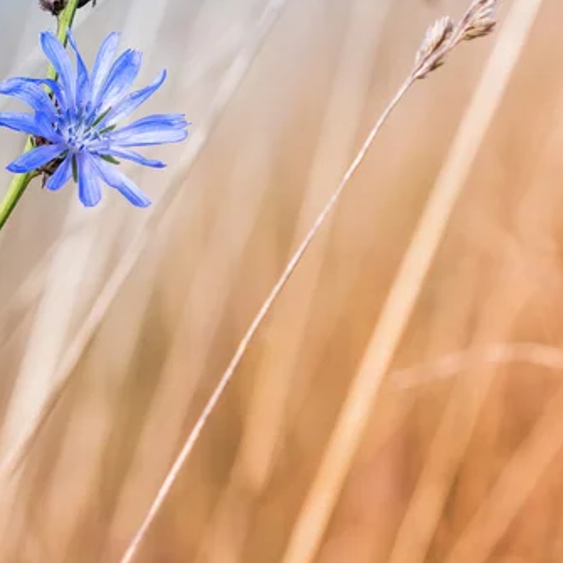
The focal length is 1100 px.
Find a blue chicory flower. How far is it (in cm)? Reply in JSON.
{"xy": [88, 120], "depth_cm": 20.1}
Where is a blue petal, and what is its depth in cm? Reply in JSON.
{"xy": [61, 66], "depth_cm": 18.4}
